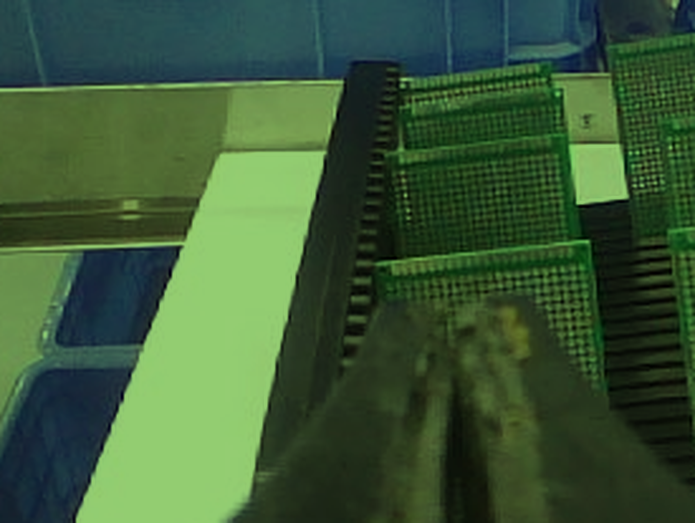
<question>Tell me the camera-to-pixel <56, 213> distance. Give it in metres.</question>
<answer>0.660 m.</answer>
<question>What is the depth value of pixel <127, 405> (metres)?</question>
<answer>0.448 m.</answer>
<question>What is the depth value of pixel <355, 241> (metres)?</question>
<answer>0.349 m.</answer>
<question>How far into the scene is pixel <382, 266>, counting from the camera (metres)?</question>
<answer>0.341 m.</answer>
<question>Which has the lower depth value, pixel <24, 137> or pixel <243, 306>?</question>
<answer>Pixel <243, 306>.</answer>
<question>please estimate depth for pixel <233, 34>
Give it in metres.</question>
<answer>0.597 m.</answer>
